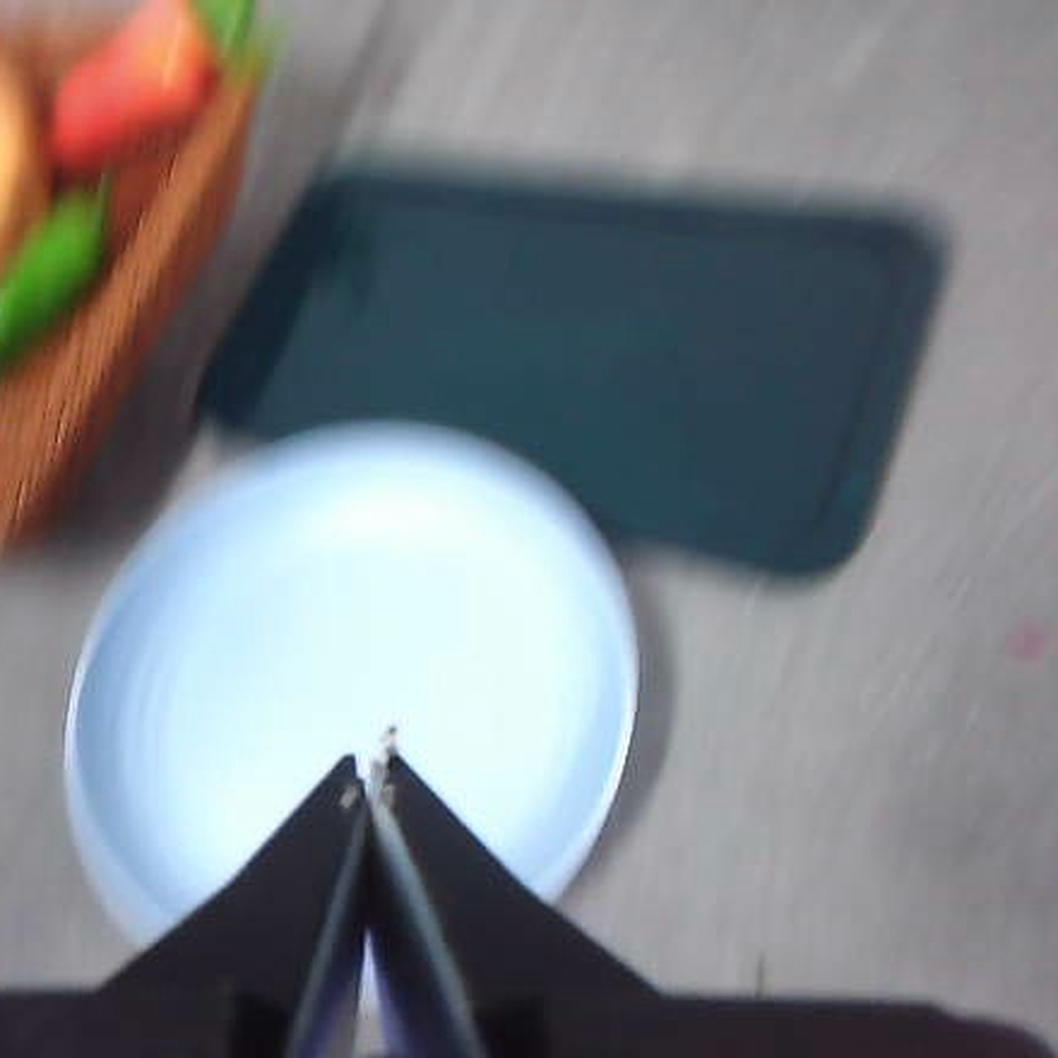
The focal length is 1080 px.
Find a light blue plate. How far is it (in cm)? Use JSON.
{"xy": [381, 575], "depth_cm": 41.0}
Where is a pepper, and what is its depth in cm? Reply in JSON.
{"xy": [58, 258], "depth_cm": 48.7}
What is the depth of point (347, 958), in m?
0.10
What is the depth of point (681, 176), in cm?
44.8
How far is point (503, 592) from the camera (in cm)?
39.2
